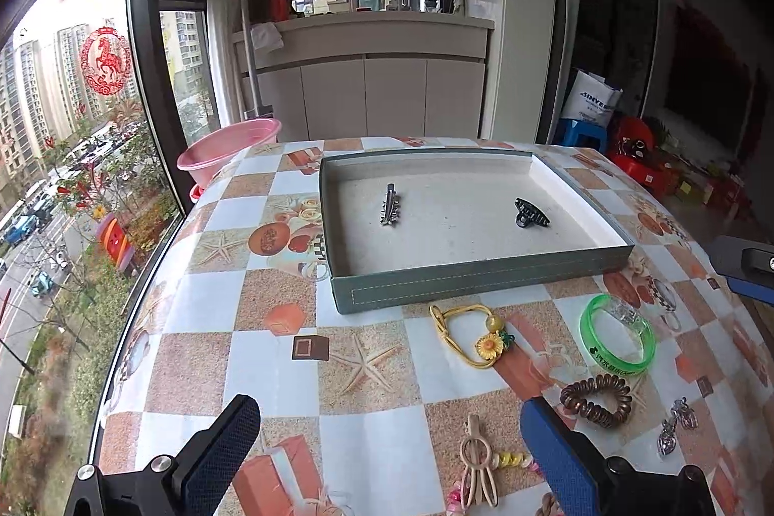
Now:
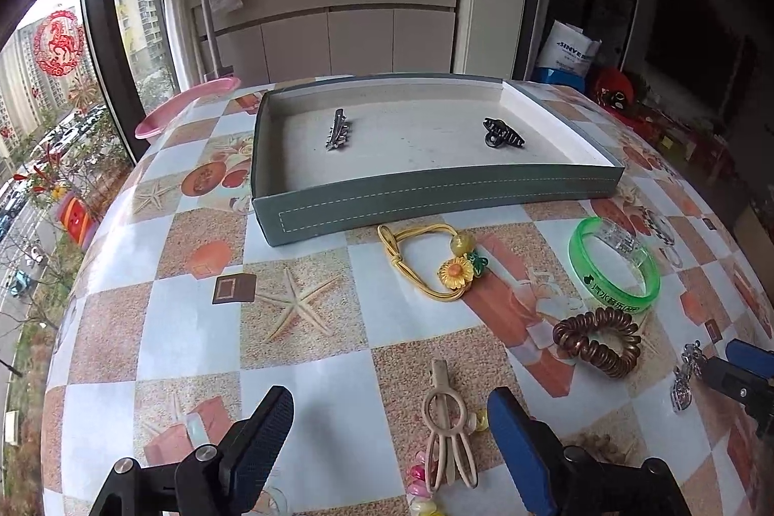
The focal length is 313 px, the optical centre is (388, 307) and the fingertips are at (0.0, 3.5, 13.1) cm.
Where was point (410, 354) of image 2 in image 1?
[453, 409]
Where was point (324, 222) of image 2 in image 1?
[386, 298]
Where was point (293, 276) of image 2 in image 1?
[360, 341]
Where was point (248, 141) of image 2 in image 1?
[307, 205]
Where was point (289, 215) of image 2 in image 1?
[360, 292]
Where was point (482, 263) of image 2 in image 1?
[509, 339]
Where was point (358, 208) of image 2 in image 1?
[414, 289]
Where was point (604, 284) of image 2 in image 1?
[605, 354]
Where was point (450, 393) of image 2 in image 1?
[480, 438]
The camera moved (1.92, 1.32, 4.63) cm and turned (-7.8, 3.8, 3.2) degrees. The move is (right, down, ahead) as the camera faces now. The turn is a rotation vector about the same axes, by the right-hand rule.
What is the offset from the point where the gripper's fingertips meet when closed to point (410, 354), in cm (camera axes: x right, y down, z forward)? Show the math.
Match in image 1: (453, 409)
Lens distortion: too large to triangulate
Depth ≈ 14.0 cm
Right of the camera = (x − centre x) × depth / focal length = (410 − 388) × 14.0 / 313 = 1.0 cm
Down from the camera = (y − centre y) × depth / focal length = (354 − 307) × 14.0 / 313 = 2.1 cm
From the fingertips = (right, down, depth) − fingertips = (1.0, 2.1, 14.0) − (0.0, 3.5, 13.1) = (1.0, -1.4, 0.9) cm
Would the fingertips close on that exact spot? maybe
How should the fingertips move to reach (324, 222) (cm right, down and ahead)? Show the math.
Match in image 1: (386, 298)
Lens distortion: too large to triangulate
Depth ≈ 16.9 cm
Right of the camera ≈ -3.6 cm
Down from the camera ≈ -4.8 cm
From the fingertips = (right, down, depth) − fingertips = (-3.6, -4.8, 16.9) − (0.0, 3.5, 13.1) = (-3.6, -8.3, 3.8) cm
Would the fingertips close on that exact spot? no
